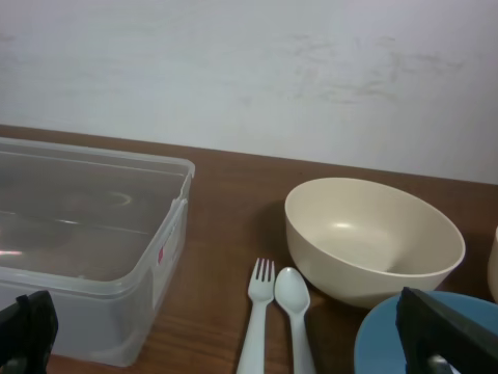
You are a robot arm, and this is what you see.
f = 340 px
The image puts the fork @ (260, 285) at a depth of 33 centimeters.
The image puts the blue bowl @ (379, 351) at a depth of 23 centimeters.
The image puts the container @ (37, 216) at a depth of 42 centimeters.
To line the gripper up with the fork @ (260, 285), it needs to move 4 centimeters to the right.
